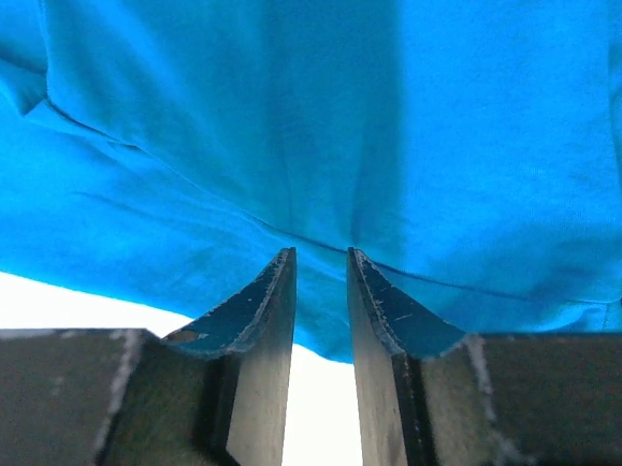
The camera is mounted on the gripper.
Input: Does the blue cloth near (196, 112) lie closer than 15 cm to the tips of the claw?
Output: yep
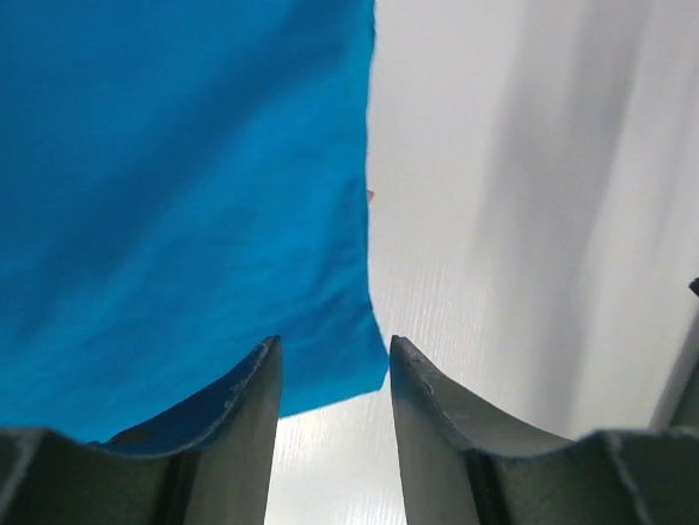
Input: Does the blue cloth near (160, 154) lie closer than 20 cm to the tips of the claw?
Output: yep
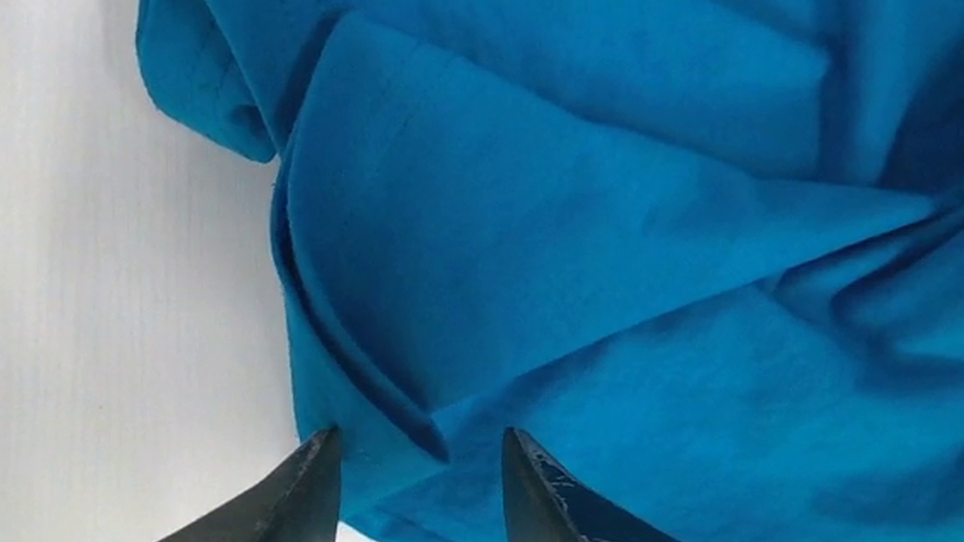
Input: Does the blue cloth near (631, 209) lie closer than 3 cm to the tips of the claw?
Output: nope
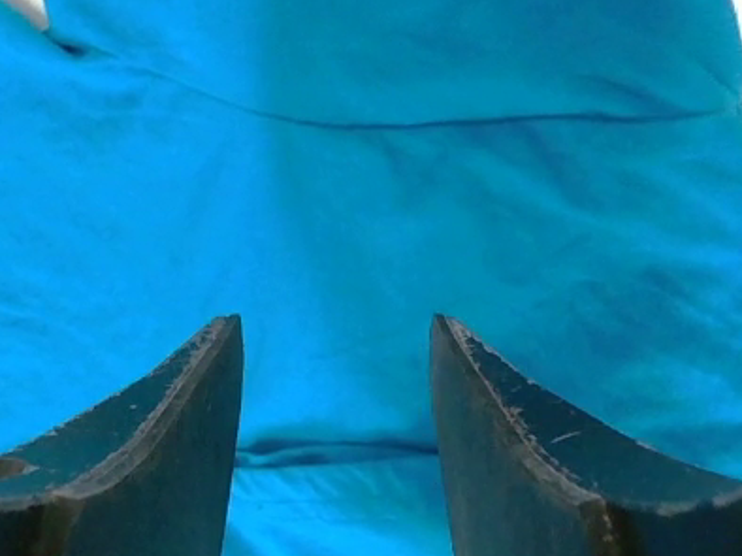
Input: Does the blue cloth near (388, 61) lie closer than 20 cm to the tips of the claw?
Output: yep
